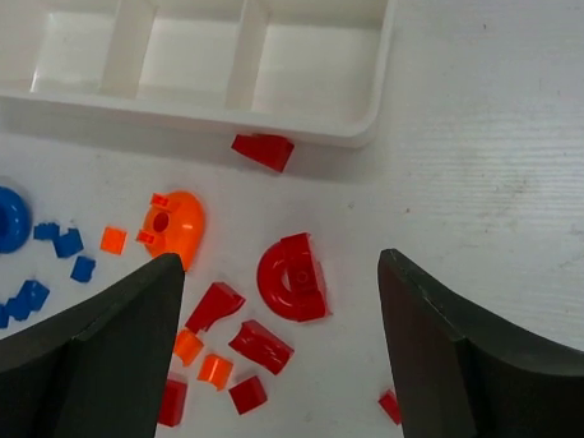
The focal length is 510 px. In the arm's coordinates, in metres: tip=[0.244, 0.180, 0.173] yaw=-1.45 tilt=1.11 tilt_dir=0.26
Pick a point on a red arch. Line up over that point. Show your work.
Red arch: at (292, 276)
Going straight down, the gripper lands at: (363, 283)
Error right in the image ≈ -0.037 m
Error up in the image ≈ 0.004 m
Image right, in the arm's axes = (cos(yaw), sin(yaw)) = (cos(-1.45), sin(-1.45)) = (0.121, -0.993)
Image up, in the arm's axes = (-sin(yaw), cos(yaw)) = (0.993, 0.121)
Move = error right × image right + error up × image up = -0.037 × (0.121, -0.993) + 0.004 × (0.993, 0.121) = (-0.001, 0.037) m
Target = tip + move = (0.244, 0.180) + (-0.001, 0.037) = (0.243, 0.217) m
Distance to move = √((-0.001)² + 0.037²) = 0.037 m
Already lined up (within 0.02 m)? 0.037 ≥ 0.02, so no
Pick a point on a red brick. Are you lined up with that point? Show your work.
Red brick: at (264, 151)
Going straight down, the gripper lands at: (363, 283)
Error right in the image ≈ -0.054 m
Error up in the image ≈ 0.079 m
Image right, in the arm's axes = (cos(yaw), sin(yaw)) = (cos(-1.45), sin(-1.45)) = (0.121, -0.993)
Image up, in the arm's axes = (-sin(yaw), cos(yaw)) = (0.993, 0.121)
Move = error right × image right + error up × image up = -0.054 × (0.121, -0.993) + 0.079 × (0.993, 0.121) = (0.072, 0.063) m
Target = tip + move = (0.244, 0.180) + (0.072, 0.063) = (0.316, 0.243) m
Distance to move = √(0.072² + 0.063²) = 0.096 m
Lined up (within 0.02 m)? 0.096 ≥ 0.02, so no
